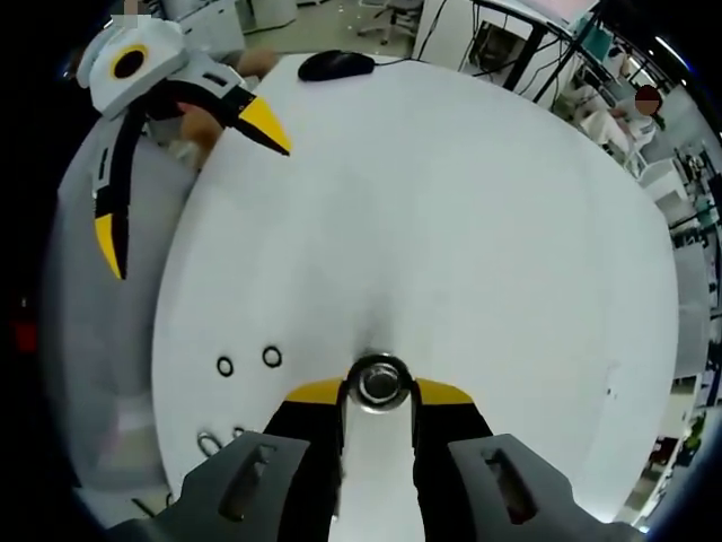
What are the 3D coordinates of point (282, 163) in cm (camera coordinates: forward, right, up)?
(21.6, -9.0, 11.7)

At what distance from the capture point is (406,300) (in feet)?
0.635

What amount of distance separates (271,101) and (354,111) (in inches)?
4.77

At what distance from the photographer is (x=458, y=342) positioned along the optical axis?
7.43 inches

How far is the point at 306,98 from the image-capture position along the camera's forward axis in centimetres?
23.9

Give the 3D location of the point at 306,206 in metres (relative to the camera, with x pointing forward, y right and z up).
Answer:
(0.206, -0.058, 0.064)

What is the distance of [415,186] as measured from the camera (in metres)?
0.216

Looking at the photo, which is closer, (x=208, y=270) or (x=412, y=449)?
(x=412, y=449)

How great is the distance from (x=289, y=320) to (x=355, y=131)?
0.205 meters

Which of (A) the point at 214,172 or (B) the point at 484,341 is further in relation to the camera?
(A) the point at 214,172

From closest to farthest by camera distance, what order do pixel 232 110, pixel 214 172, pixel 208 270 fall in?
pixel 232 110, pixel 208 270, pixel 214 172

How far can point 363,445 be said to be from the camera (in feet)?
0.548

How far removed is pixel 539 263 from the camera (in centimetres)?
20.8

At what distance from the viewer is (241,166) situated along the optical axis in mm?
214

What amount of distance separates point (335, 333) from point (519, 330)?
0.171 meters

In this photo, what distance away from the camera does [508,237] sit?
0.692ft

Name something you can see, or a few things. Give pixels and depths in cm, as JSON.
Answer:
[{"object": "large washer", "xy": [379, 383], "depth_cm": 12.2}]

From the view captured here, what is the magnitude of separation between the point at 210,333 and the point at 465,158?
1.031 ft
